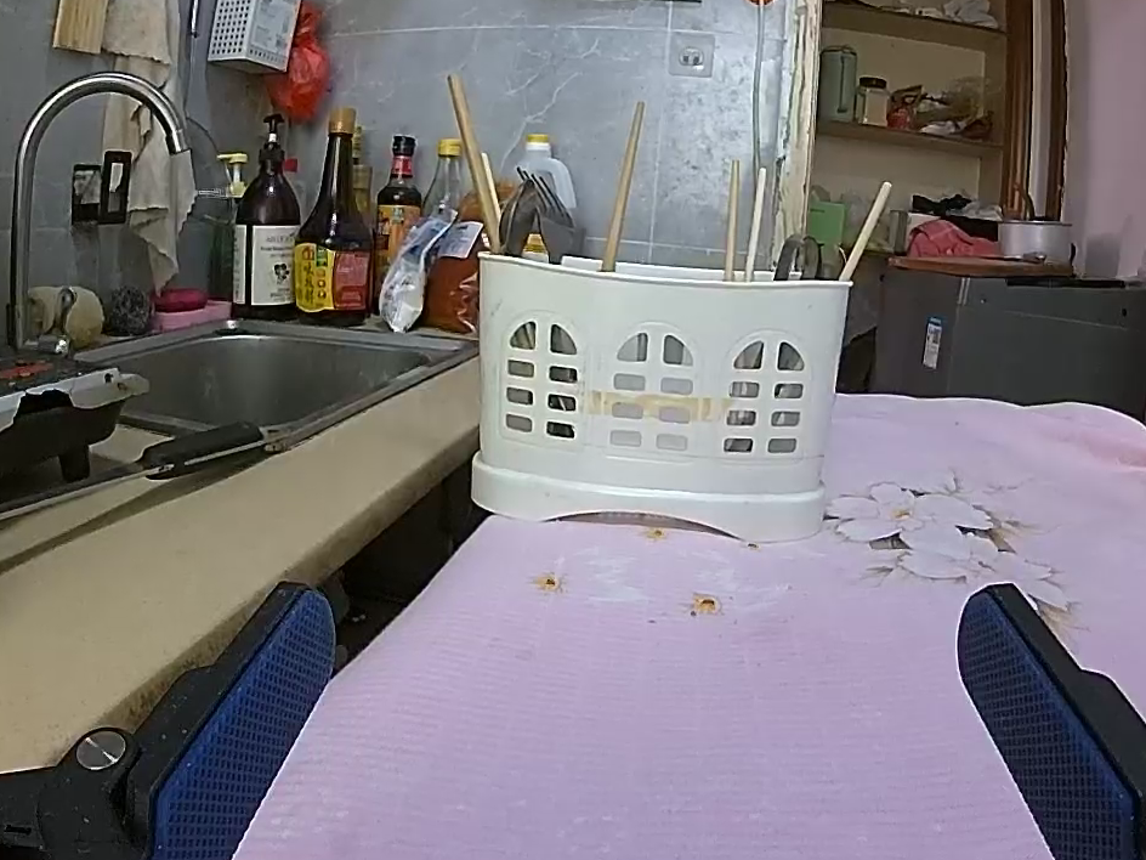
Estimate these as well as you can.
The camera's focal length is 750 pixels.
The physical width of the white plastic utensil holder at (654, 396) comes out to 115 millimeters.
Comparing how far the fork at (550, 221) and the pink flowered cloth at (673, 797) are from the camera, the nearer is the pink flowered cloth.
Along its longest axis, the white plastic utensil holder at (654, 396) measures 170 millimeters.
Of the sink at (272, 372) and the beige counter at (29, 651), the shallower in depth is the beige counter.
